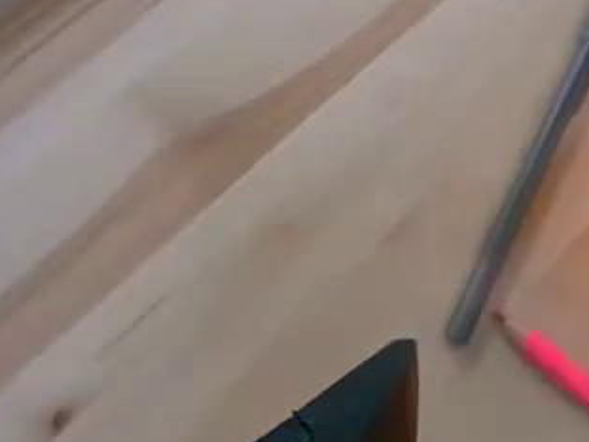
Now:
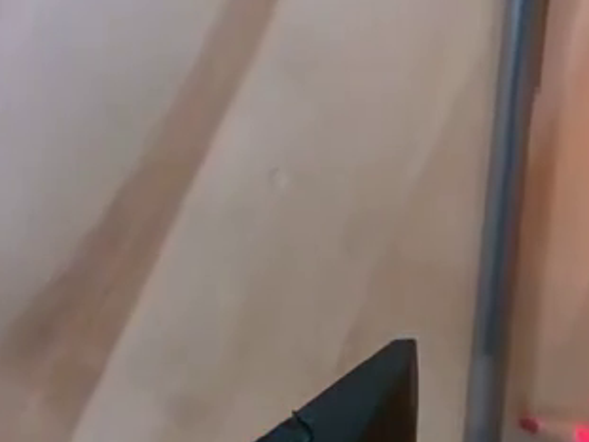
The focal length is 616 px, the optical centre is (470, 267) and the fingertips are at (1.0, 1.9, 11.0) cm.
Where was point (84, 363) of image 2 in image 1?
[226, 168]
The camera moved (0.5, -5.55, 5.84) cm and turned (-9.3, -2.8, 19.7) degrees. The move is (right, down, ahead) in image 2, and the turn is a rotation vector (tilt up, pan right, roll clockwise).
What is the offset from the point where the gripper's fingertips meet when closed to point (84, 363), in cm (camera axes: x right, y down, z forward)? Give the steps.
In image 1: (226, 168)
Lens distortion: small
With the camera's turn undone = (226, 168) rotated by (9.3, 2.8, -19.7) degrees = (217, 152)
Shift in y = 152 - 363 = -211 px
Pixels from centre = 152 - 267 = -115 px
Depth = (focal length * move down - pixels from centre * move ahead) / shift = (616 * (-5.55) - (-115) * 5.84) / (-211) = (-3418.8 - (-671.6)) / (-211) = -2747.2 / (-211) = 13.0 cm
Right of the camera ≈ -8.3 cm
Down from the camera ≈ 2.0 cm
Offset = (right, down, depth) - fingertips = (-8.3, 2.0, 13.0) - (1.0, 1.9, 11.0) = (-9.3, 0.1, 2.0) cm
Between the fingers? no
